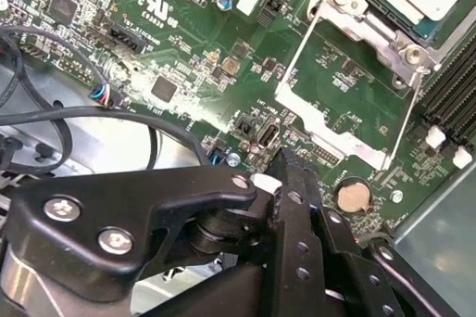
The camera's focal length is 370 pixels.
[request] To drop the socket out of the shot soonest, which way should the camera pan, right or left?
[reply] Left.
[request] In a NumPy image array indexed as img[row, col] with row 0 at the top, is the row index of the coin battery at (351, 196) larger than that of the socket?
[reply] Yes.
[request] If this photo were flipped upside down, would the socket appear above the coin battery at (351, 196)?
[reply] No.
